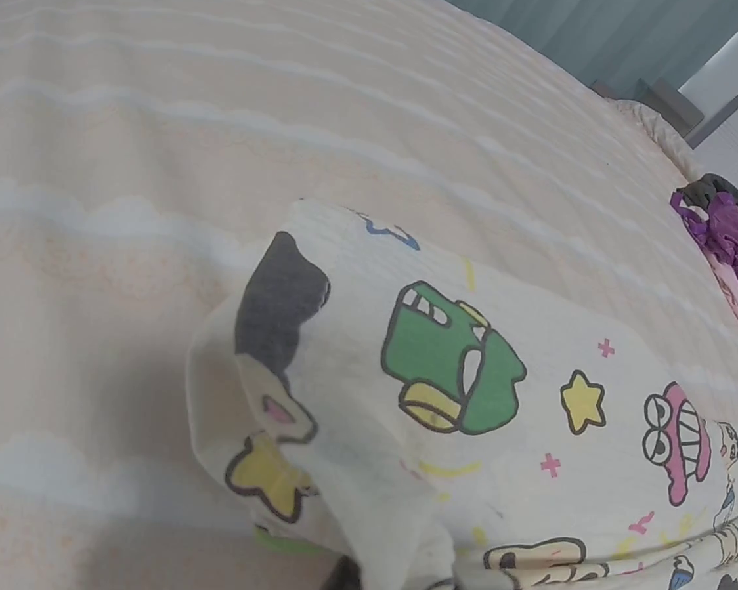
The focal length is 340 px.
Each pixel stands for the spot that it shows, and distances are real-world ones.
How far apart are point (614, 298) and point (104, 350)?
243 millimetres

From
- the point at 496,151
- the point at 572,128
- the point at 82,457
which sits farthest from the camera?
the point at 572,128

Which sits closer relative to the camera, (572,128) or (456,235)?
(456,235)

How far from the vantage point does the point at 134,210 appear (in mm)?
101

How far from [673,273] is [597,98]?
2.955 ft

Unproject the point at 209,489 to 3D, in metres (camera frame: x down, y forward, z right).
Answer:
(0.042, 0.065, -0.037)

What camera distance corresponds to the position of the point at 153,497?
6.0 centimetres

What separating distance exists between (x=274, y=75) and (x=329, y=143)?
2.91 inches

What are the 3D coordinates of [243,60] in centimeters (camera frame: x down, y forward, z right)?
(-14.5, 18.6, -7.6)

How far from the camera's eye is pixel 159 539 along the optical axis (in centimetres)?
5.5

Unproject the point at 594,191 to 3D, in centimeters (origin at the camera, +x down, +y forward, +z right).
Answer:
(-10.5, 28.0, 20.7)

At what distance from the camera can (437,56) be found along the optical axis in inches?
13.16

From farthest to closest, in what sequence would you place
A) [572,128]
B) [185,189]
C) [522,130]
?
[572,128] → [522,130] → [185,189]

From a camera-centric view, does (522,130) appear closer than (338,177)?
No

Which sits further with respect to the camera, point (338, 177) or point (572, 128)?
point (572, 128)

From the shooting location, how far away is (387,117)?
194 mm

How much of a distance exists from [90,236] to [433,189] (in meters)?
0.14

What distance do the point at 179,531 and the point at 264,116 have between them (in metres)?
0.17

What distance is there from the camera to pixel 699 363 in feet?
0.64

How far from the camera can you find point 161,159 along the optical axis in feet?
0.39

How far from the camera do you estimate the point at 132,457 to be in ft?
0.21

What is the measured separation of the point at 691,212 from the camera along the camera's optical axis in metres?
0.48
